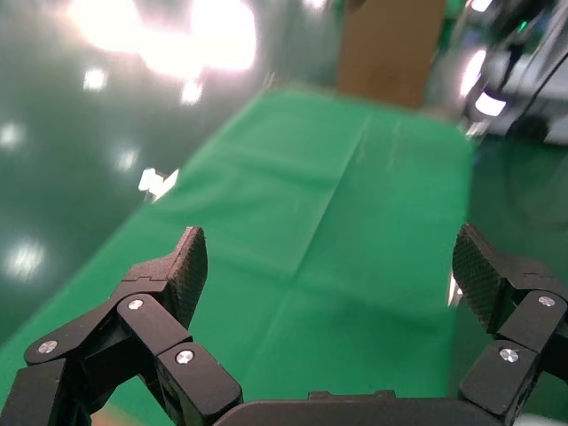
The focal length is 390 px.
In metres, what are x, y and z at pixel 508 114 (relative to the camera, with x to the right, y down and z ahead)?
(1.251, -0.545, 2.076)

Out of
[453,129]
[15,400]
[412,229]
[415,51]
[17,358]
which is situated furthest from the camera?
[415,51]

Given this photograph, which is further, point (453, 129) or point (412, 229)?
point (453, 129)

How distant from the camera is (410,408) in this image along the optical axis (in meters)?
0.070

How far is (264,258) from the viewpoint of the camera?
2.190ft

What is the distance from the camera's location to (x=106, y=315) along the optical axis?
0.107 metres

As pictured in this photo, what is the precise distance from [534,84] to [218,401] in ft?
7.937

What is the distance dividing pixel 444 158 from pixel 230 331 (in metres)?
0.658

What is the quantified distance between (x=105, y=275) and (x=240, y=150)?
15.97 inches

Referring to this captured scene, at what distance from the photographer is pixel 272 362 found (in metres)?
0.536

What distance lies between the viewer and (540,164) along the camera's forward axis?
1942mm

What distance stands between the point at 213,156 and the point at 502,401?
837mm

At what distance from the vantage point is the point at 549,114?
6.615 ft

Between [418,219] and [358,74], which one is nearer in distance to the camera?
[418,219]

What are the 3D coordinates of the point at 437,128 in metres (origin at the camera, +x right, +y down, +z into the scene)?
(0.410, -0.226, 1.011)

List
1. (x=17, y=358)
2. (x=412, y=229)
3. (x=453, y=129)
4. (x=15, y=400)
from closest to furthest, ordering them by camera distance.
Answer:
1. (x=15, y=400)
2. (x=17, y=358)
3. (x=412, y=229)
4. (x=453, y=129)

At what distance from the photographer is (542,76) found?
1948mm

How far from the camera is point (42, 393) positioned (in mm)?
82

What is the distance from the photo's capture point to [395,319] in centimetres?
59.6

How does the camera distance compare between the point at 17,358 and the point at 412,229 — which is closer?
the point at 17,358

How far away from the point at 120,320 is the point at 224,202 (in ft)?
2.172

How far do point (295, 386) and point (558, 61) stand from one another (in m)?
2.185

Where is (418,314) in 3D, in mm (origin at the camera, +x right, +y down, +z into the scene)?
(215, 163, 603)
